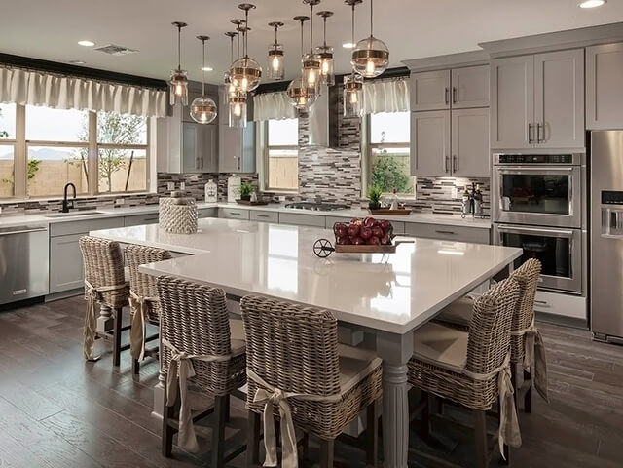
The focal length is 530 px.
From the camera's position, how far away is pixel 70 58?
215 inches

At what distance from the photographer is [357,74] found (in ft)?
10.9

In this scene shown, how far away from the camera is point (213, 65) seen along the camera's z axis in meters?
5.76

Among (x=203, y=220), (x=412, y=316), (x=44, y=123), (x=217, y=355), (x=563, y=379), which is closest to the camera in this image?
(x=412, y=316)

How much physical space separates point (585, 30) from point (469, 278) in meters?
2.93

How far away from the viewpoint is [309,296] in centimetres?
213

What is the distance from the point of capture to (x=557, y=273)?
180 inches

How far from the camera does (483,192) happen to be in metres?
5.59

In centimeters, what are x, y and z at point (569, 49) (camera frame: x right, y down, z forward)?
(214, -153, 438)

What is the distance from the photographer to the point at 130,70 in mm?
6141

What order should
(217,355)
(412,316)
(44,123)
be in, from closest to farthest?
(412,316)
(217,355)
(44,123)

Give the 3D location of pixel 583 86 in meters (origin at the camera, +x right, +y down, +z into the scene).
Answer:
(2.23, -1.21, 4.33)

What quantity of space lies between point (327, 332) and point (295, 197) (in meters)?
5.37

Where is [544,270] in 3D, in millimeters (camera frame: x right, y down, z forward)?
(2047, 320, 4648)

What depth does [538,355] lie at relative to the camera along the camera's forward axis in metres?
2.76

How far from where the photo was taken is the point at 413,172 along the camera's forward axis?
5648 millimetres

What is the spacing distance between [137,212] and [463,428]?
4.60 metres

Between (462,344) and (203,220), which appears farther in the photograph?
(203,220)

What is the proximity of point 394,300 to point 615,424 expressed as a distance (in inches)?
67.8

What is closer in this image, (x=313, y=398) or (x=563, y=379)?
(x=313, y=398)

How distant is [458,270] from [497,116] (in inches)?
104

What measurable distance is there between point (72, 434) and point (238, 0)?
286 centimetres

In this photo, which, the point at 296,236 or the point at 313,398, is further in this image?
the point at 296,236
